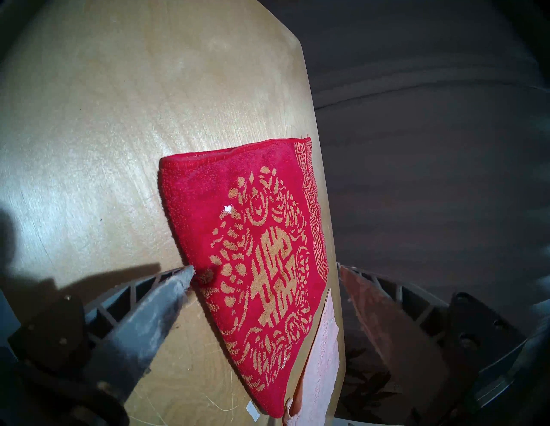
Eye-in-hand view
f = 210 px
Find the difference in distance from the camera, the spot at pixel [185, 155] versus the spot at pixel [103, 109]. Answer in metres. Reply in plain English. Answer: The camera's distance to the spot at pixel [185, 155] is greater than its distance to the spot at pixel [103, 109] by 0.048 metres.
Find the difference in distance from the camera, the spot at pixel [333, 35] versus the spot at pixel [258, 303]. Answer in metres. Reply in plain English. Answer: The camera's distance to the spot at pixel [333, 35] is greater than its distance to the spot at pixel [258, 303] by 0.624 metres.
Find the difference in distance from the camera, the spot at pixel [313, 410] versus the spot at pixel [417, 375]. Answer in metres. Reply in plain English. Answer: The camera's distance to the spot at pixel [313, 410] is greater than its distance to the spot at pixel [417, 375] by 0.340 metres.
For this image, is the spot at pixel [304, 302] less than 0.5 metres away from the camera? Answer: yes
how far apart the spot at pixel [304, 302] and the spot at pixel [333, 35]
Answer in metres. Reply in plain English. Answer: The distance separating the spot at pixel [304, 302] and the spot at pixel [333, 35] is roughly 1.118 metres.
